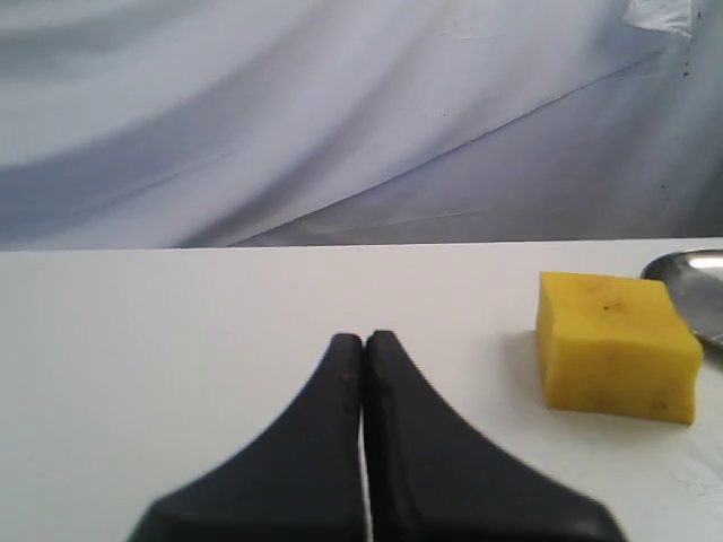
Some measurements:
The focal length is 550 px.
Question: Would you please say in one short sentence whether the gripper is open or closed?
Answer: The gripper is closed.

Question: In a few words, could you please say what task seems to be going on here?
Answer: Possibly moving the yellow block to the metal dish

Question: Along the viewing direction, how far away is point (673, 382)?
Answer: 15.5 inches from the camera.

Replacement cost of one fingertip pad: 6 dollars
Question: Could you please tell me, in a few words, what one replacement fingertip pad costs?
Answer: 6 dollars

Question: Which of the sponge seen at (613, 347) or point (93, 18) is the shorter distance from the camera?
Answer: the sponge seen at (613, 347)

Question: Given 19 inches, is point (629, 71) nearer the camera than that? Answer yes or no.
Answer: no

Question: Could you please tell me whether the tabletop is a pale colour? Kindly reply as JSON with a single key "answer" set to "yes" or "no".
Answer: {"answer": "yes"}

